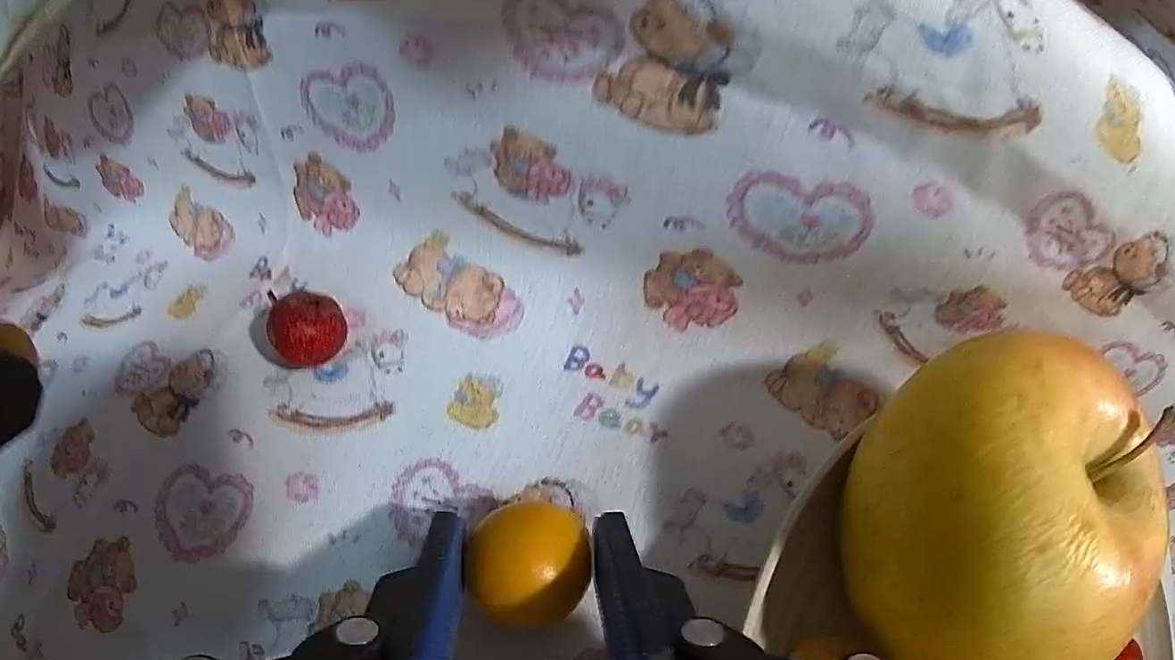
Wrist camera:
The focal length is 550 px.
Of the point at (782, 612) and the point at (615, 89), the point at (615, 89) is higher.
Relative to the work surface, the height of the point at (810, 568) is 0.8 inches.
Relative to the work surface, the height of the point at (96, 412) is 0.0 inches.
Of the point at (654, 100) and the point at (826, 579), the point at (826, 579) is lower.
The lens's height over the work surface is 5.3 inches.
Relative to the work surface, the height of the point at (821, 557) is 0.8 inches.
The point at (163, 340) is 0.0 inches above the work surface.
